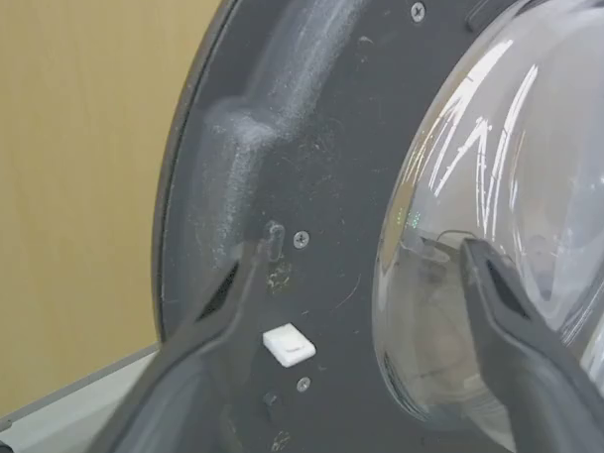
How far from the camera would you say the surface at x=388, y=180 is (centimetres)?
22.0 centimetres
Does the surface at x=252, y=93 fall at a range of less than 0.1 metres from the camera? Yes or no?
no
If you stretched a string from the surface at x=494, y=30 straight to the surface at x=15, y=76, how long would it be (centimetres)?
57.3 centimetres
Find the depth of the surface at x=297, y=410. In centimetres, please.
24.0 centimetres
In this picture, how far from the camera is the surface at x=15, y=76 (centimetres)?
60.4 centimetres
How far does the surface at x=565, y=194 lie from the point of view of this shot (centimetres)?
21.3 centimetres
